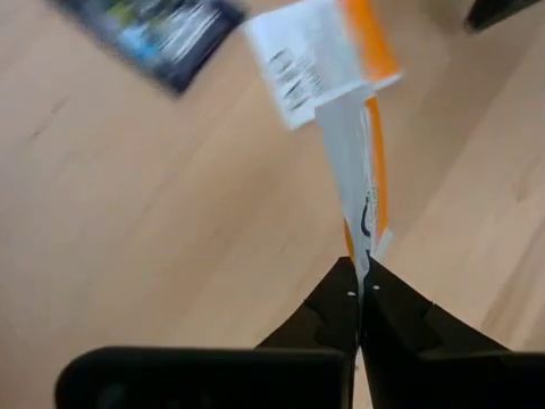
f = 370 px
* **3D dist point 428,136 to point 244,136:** 126 millimetres
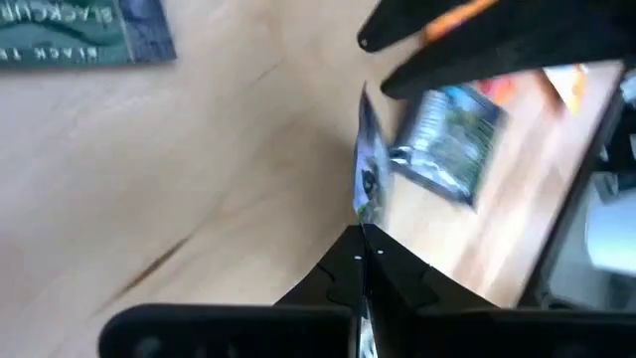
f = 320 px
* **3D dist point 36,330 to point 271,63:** 112 millimetres
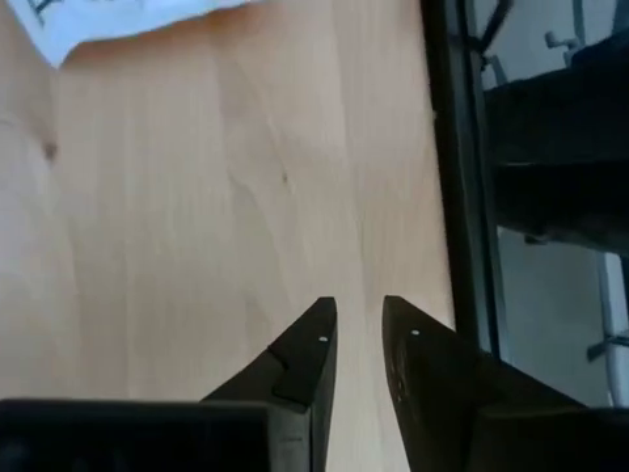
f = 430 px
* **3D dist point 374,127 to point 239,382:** 127 millimetres
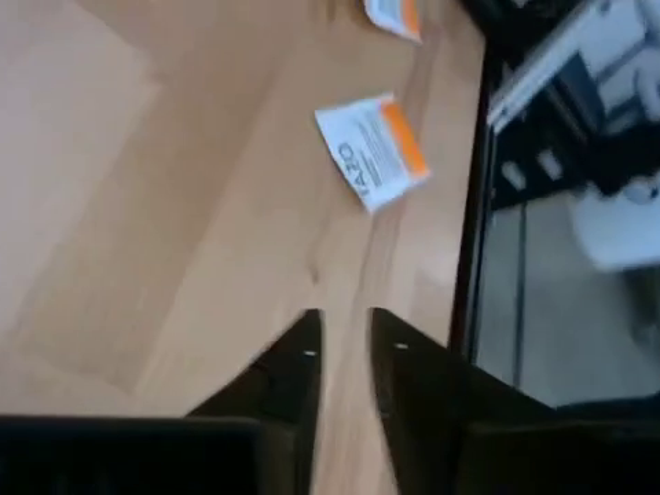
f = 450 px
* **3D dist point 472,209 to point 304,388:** 324 millimetres
